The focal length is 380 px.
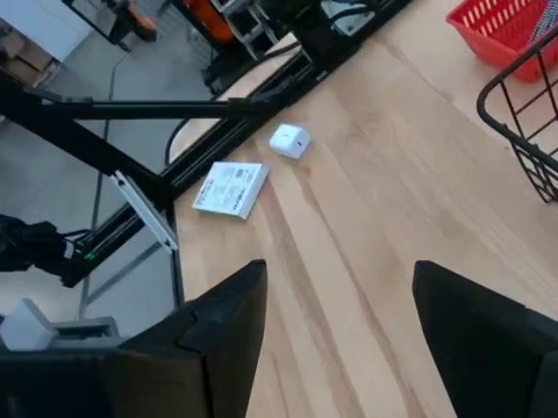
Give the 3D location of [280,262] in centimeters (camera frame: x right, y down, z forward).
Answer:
(0.3, 6.4, 44.9)

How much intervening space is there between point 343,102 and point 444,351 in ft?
1.542

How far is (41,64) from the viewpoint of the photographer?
16.340 feet

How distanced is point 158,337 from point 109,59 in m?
5.470

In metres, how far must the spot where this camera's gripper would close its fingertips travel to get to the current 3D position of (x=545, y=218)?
0.272

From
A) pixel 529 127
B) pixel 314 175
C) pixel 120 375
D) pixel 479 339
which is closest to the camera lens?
pixel 120 375

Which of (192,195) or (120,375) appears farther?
(192,195)

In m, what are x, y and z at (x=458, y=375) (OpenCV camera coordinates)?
(0.039, 0.037, 0.079)

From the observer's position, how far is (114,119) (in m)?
0.544

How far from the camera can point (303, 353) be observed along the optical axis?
0.372 metres

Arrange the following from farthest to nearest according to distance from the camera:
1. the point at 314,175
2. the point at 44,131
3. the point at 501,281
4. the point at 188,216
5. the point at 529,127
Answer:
the point at 188,216 > the point at 44,131 > the point at 314,175 > the point at 529,127 > the point at 501,281

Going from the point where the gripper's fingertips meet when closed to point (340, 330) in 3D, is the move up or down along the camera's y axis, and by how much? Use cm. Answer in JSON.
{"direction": "down", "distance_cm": 9.8}

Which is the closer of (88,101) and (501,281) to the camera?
(501,281)

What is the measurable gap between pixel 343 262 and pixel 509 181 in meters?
0.175

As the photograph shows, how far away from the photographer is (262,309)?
0.321 feet

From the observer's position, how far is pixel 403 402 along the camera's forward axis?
29.5cm

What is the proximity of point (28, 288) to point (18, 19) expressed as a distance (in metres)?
3.450

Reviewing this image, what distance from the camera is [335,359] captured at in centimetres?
34.9

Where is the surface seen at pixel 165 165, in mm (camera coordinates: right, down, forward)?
(-204, -79, 702)

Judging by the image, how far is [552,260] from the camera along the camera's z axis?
10.86 inches

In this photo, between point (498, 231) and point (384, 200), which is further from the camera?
point (384, 200)

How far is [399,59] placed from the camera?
1.602 feet

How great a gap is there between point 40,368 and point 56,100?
22.36 inches

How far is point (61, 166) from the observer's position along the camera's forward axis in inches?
153.81

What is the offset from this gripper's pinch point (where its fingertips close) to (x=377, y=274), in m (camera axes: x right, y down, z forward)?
(0.079, 0.045, 0.255)

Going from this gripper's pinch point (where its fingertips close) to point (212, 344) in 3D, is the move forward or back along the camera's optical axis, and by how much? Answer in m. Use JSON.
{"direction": "back", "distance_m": 0.045}

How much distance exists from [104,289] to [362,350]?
7.723ft
